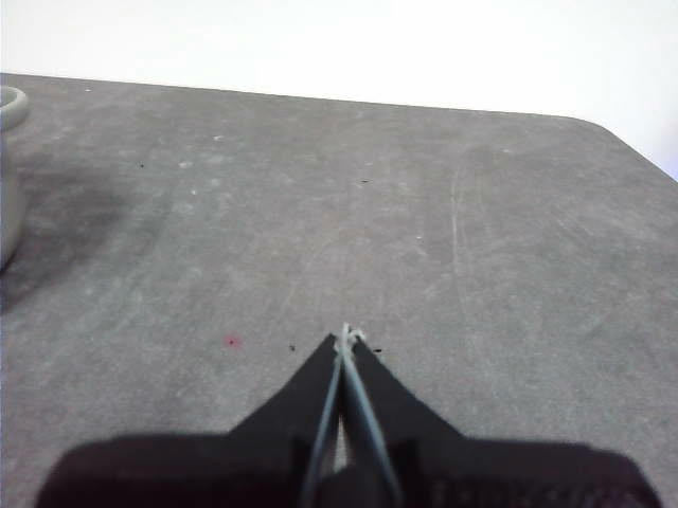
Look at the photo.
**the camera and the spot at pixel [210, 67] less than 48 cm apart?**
No.

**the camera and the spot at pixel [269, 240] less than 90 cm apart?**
Yes.

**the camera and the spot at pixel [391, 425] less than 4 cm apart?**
No.

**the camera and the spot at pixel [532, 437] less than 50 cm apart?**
Yes.

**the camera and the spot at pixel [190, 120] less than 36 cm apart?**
No.

